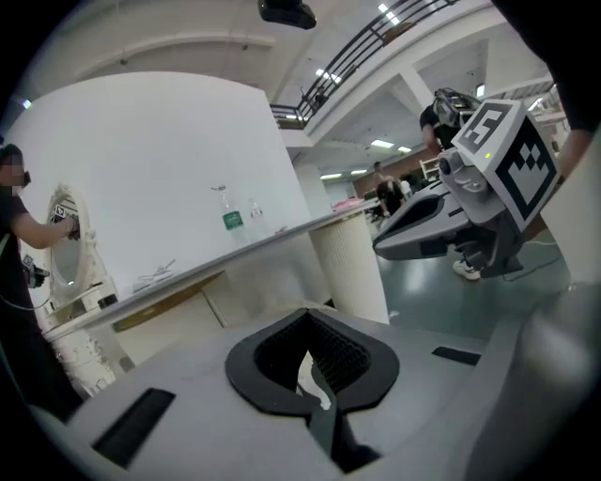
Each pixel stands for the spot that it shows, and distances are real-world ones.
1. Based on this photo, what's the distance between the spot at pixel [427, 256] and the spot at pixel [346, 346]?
9.0 cm
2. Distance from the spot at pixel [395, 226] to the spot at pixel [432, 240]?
5.0 cm
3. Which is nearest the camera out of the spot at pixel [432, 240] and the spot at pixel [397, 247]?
the spot at pixel [432, 240]
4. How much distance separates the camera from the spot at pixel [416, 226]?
9.8 cm
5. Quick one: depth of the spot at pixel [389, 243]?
11.3 cm
